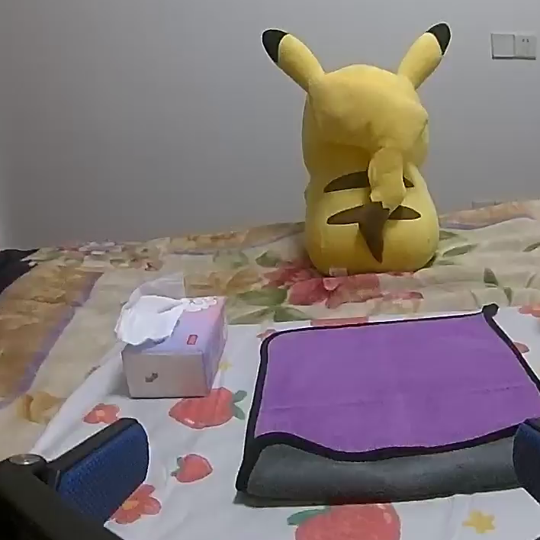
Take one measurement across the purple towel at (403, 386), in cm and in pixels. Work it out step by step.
Real size ≈ 29.5 cm
Opposite edges: (254, 402), (531, 373)
Size in pixels = √((531 - 254)² + (402 - 373)²) = 279 px
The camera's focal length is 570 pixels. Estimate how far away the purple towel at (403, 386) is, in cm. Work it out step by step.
Distance = focal length · real size / size in pixels = 570 · 29.5 / 279 = 60.3 cm
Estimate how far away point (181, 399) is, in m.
0.58
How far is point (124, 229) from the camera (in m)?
1.95
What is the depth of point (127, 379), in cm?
57.4
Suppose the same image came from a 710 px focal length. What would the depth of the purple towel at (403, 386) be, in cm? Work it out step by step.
Distance = focal length · real size / size in pixels = 710 · 29.5 / 279 = 75.1 cm
